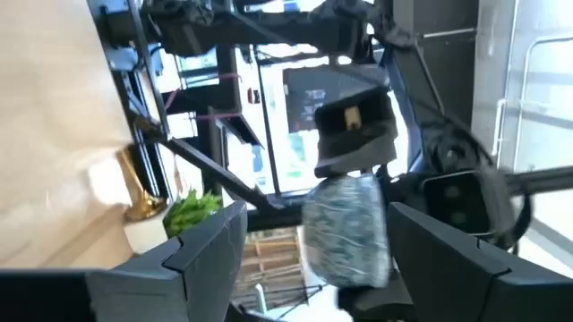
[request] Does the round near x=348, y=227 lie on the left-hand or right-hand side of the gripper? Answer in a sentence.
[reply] Measured against the claw, the round near x=348, y=227 lies right.
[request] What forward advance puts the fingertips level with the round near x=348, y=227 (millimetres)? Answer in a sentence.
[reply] The round near x=348, y=227 lies ahead of the gripper tips, along the gripper axis, by 26 millimeters.
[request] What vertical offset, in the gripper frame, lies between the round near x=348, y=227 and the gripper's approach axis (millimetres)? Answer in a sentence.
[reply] Aligning the fingers with the round near x=348, y=227, as seen in the wrist camera, takes a vertical move of 23 millimeters down.
